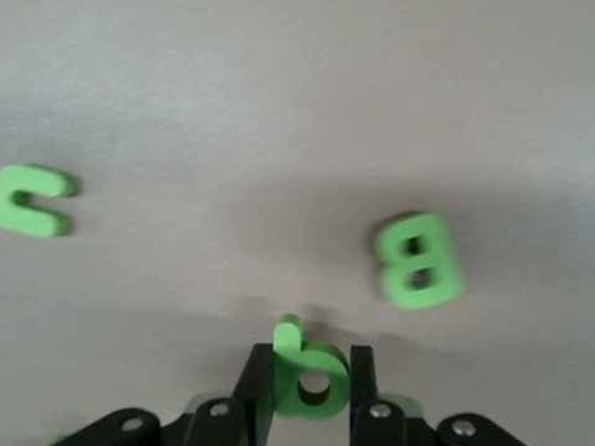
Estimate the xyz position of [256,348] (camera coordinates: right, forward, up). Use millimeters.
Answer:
(-13, 161, -41)

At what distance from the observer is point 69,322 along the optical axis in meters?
0.187

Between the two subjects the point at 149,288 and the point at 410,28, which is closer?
the point at 410,28

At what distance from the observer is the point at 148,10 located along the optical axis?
17.0 cm

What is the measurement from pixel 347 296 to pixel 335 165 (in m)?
0.047

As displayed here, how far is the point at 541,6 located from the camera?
157mm

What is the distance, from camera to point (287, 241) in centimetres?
17.6

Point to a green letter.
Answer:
(307, 368)

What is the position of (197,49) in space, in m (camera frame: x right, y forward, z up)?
(-0.035, 0.170, 0.060)

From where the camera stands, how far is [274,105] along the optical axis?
170 millimetres

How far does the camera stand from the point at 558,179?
164 mm

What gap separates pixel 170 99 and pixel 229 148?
1.05 inches

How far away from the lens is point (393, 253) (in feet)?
0.539

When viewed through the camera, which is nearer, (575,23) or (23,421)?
(575,23)

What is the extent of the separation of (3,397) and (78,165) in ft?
0.303

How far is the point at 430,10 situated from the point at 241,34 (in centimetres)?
6.6

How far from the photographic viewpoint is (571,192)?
0.164 m
